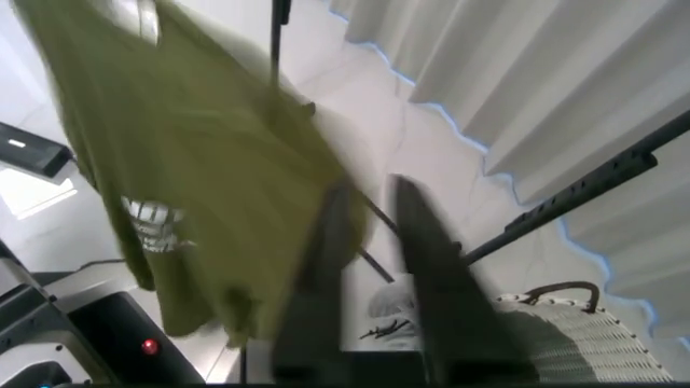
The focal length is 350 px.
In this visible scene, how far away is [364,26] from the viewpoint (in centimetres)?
147.0

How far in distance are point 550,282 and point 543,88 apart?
2.133ft

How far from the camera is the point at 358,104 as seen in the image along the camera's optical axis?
4.537 ft

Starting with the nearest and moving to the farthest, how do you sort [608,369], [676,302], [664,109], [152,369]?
[152,369] → [608,369] → [664,109] → [676,302]

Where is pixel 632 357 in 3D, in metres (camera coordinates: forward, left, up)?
(0.678, -0.575, -0.323)

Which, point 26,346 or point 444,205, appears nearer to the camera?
point 26,346

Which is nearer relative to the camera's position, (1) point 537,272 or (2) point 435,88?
(1) point 537,272

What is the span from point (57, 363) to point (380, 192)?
0.95 metres

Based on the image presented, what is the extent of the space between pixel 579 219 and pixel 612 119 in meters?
0.40

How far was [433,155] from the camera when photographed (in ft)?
4.39

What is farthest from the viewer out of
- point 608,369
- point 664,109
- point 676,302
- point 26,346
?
point 676,302

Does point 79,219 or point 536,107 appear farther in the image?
point 536,107

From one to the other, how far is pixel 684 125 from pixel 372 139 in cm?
95.1

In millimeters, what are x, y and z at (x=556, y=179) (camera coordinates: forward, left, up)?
(1153, -717, 51)

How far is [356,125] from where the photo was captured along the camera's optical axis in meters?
1.33

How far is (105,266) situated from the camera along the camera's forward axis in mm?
699

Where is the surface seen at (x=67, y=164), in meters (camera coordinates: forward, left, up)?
(1.020, 0.817, 0.090)

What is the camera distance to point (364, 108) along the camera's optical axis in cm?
137.7

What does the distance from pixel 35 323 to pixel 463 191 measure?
1.21m

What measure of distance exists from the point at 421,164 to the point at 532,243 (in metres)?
0.49

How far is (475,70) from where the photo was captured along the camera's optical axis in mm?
1248

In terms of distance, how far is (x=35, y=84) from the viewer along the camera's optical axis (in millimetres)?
1129

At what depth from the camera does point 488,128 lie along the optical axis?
4.361 ft
